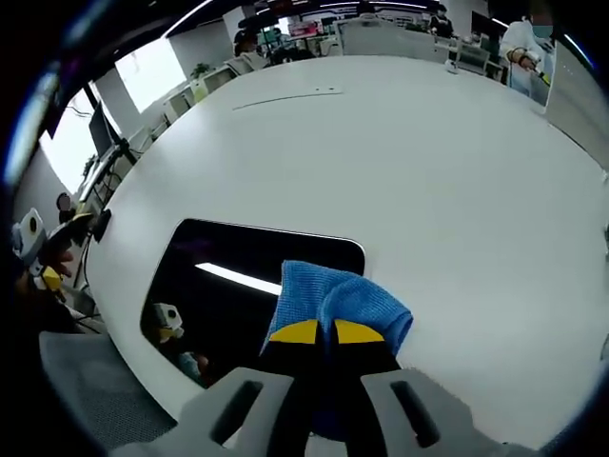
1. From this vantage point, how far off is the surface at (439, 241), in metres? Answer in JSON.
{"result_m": 0.147}
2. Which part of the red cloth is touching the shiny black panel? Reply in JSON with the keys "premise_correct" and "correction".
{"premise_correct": false, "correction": "The cloth touching the shiny black panel is blue, not red."}
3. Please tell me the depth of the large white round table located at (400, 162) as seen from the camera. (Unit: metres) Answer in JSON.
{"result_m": 0.205}
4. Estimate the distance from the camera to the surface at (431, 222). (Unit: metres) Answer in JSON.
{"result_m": 0.158}
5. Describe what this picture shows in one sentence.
A gripper with yellow-marked fingertips holds a blue cloth at the edge of a shiny black panel lying on a white table, with an office-like room in the background.
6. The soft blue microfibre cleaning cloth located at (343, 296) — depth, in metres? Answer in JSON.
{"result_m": 0.112}
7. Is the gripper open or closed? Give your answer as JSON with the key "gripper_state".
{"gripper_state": "closed"}
